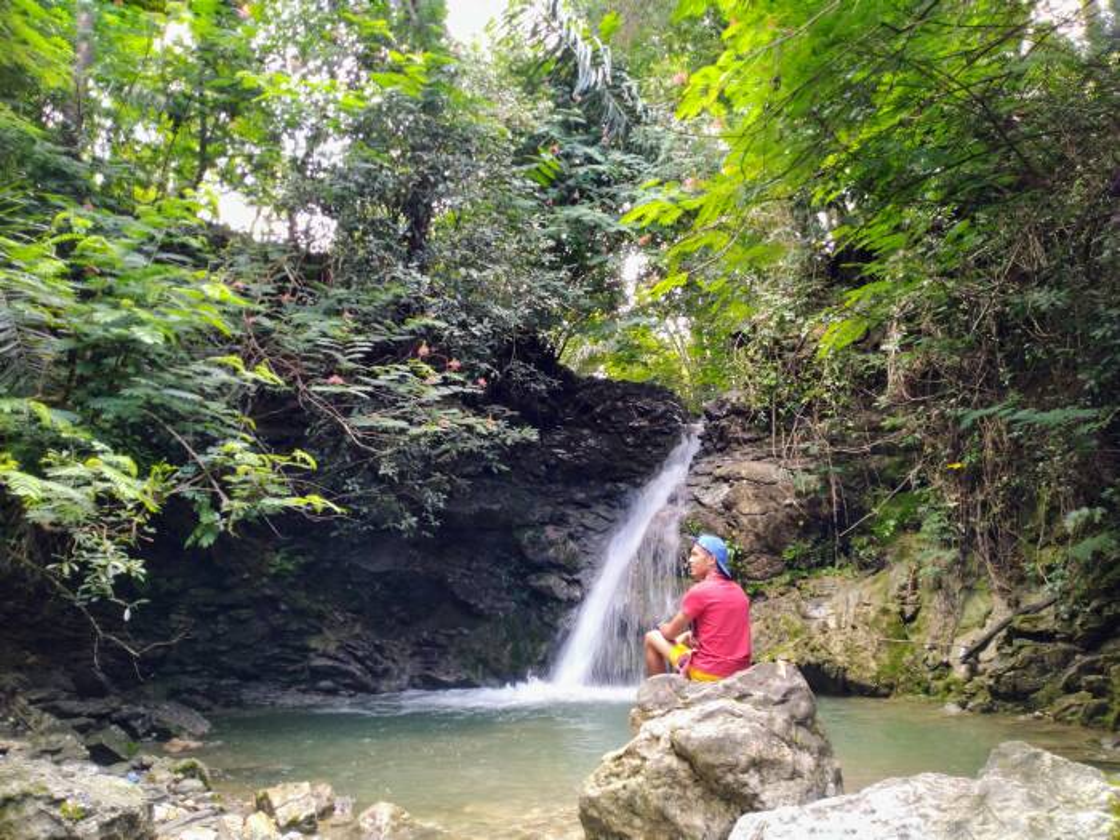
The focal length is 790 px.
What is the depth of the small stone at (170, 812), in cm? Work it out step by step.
Edge pixels: (153, 819), (186, 810)
Actual size ≈ 20.2 cm
Size in the image = √((186 - 153)² + (819 - 810)²) = 34 px
Distance = focal length × actual size / size in the image = 790 × 20.2 / 34 = 469.4 cm
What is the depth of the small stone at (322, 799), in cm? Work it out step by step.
Edge pixels: (321, 782), (326, 818)
Actual size ≈ 23.5 cm
Size in the image = √((326 - 321)² + (818 - 782)²) = 36 px
Distance = focal length × actual size / size in the image = 790 × 23.5 / 36 = 515.7 cm
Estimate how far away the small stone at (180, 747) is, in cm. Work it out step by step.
Edge pixels: (162, 746), (202, 746)
Actual size ≈ 36.5 cm
Size in the image = 202 - 162 = 40 px
Distance = focal length × actual size / size in the image = 790 × 36.5 / 40 = 720.9 cm
